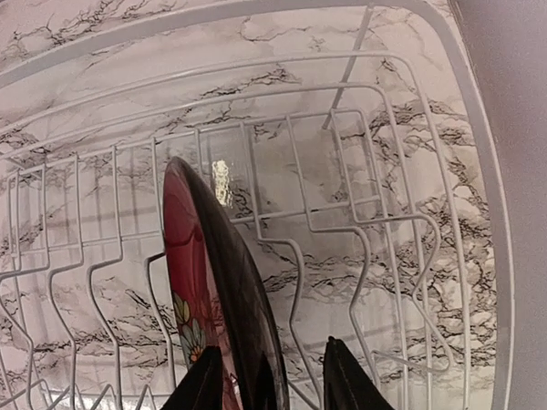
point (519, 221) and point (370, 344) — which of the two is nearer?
point (370, 344)

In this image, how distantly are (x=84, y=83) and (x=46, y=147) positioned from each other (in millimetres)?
63

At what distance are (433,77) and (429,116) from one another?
42mm

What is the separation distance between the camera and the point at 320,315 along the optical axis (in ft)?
0.678

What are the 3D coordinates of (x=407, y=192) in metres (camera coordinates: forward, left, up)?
(0.218, -0.099, 0.009)

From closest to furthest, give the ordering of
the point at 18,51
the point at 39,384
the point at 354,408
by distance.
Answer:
the point at 354,408 → the point at 39,384 → the point at 18,51

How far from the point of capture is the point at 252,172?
0.215m

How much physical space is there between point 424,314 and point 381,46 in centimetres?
21.8

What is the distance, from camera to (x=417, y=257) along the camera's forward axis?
8.38 inches

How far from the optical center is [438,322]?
8.20 inches

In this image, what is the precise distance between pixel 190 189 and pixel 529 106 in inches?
11.82

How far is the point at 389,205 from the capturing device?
216 mm

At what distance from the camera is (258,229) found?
211mm

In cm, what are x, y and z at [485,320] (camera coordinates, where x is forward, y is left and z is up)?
(21.0, -17.7, -9.7)

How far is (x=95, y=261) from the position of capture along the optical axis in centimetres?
20.5

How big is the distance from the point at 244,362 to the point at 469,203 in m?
0.228

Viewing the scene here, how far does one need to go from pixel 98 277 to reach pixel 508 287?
1.093 ft

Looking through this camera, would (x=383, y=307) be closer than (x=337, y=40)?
Yes

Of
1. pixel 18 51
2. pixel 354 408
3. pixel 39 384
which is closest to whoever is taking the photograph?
pixel 354 408

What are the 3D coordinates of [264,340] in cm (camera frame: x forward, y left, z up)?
(7.2, 0.2, -3.3)

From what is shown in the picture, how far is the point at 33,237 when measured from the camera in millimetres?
204

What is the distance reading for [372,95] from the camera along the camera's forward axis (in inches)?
8.85

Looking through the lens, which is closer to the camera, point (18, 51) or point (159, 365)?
point (159, 365)
